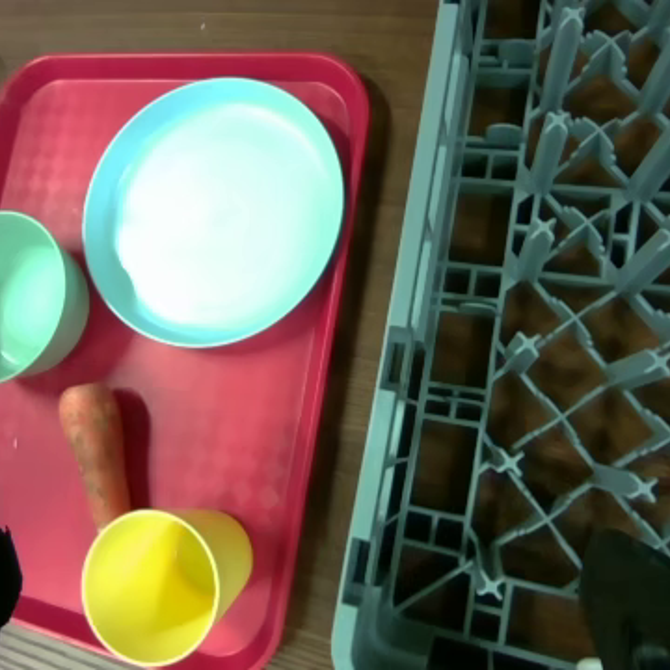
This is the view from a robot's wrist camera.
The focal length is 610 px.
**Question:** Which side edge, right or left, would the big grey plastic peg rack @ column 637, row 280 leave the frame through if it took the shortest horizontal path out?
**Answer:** right

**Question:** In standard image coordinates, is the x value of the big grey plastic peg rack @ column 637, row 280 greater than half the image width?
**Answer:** yes

